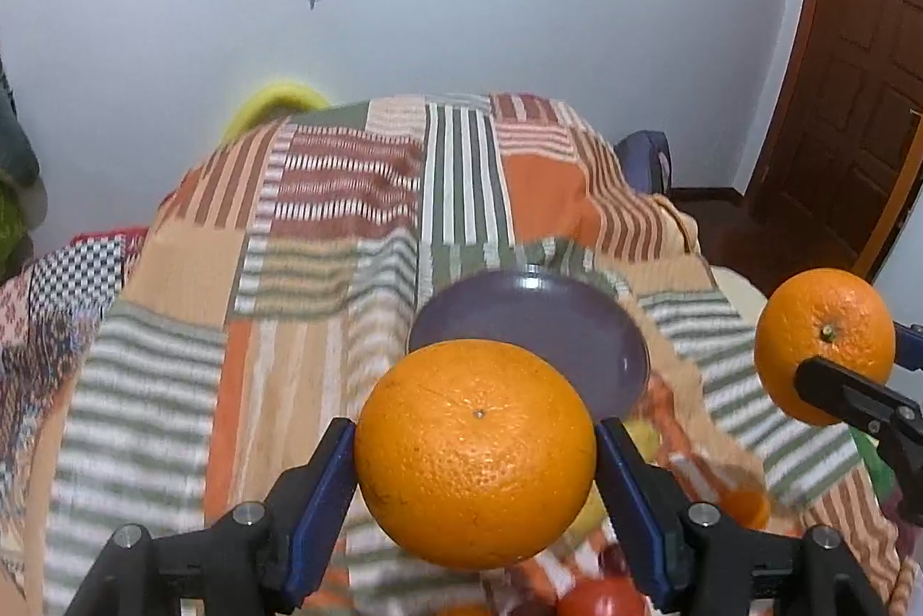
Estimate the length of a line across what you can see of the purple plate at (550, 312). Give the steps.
Real span ≈ 19.3 cm
Edge pixels: (435, 294), (649, 373)
Apparent span = √((649 - 435)² + (373 - 294)²) = 228 px
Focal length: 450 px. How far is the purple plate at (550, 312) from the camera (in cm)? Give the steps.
Depth = focal length · real span / apparent span = 450 · 19.3 / 228 = 38.1 cm
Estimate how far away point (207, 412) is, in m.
0.284
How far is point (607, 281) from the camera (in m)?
0.445
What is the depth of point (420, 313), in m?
0.372
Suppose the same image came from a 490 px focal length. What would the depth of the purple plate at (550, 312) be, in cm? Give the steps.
Depth = focal length · real span / apparent span = 490 · 19.3 / 228 = 41.5 cm
